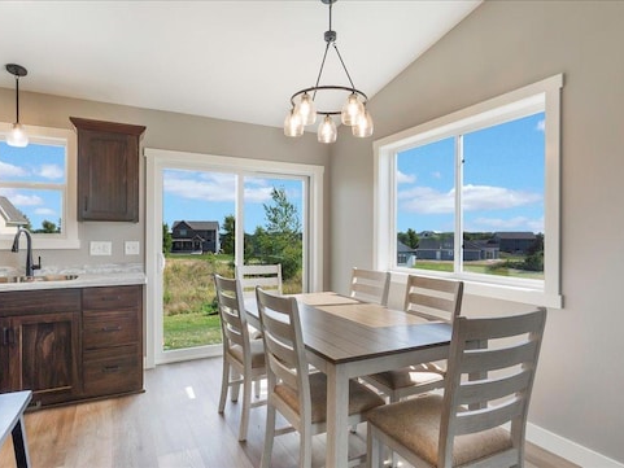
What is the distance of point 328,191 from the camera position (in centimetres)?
446

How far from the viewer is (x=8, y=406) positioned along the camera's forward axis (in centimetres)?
137

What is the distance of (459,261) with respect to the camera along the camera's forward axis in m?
3.14

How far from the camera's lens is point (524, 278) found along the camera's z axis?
2.67 meters

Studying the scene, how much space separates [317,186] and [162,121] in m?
1.73

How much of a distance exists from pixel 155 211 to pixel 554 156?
3157 mm

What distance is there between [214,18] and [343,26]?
2.96 feet

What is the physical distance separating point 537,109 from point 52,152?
3.72 metres

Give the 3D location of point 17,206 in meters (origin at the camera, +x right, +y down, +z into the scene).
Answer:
(-2.46, -0.23, 3.16)

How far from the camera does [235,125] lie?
3962mm

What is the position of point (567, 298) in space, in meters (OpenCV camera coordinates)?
(1.45, 0.37, 2.30)

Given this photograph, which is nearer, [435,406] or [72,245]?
[435,406]

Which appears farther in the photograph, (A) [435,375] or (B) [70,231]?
(B) [70,231]

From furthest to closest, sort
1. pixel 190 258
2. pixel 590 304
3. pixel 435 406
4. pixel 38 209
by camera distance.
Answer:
1. pixel 190 258
2. pixel 38 209
3. pixel 590 304
4. pixel 435 406

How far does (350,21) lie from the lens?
277 centimetres

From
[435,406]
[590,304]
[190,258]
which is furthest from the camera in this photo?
[190,258]

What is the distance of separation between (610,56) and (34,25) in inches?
134

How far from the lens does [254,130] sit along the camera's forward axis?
4055mm

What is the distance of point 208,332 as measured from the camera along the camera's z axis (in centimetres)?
395

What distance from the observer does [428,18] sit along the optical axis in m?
2.86

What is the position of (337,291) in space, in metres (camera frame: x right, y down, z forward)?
(0.28, 0.63, 4.36)

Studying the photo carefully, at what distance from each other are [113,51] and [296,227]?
7.93ft

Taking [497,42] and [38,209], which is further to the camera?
[38,209]
